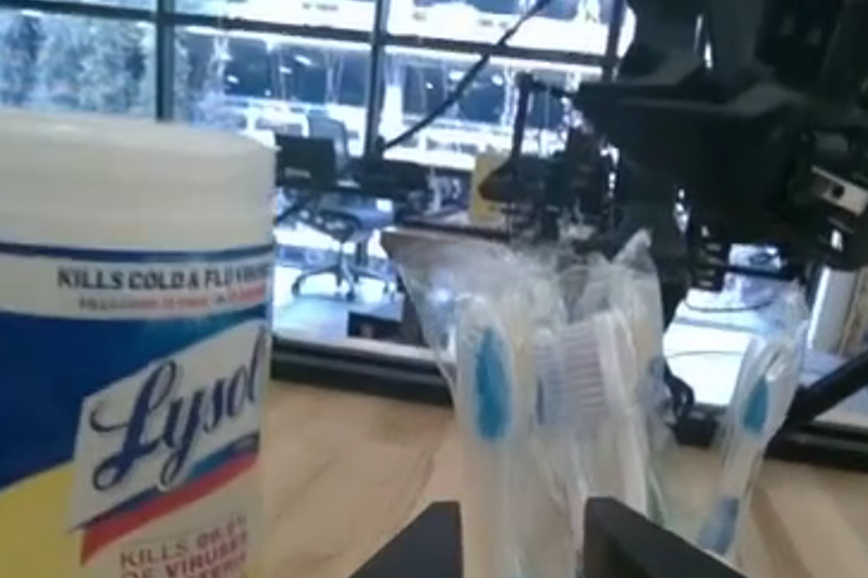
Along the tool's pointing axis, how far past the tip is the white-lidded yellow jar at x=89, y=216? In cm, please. 11.4
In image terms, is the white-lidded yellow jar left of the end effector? Yes.
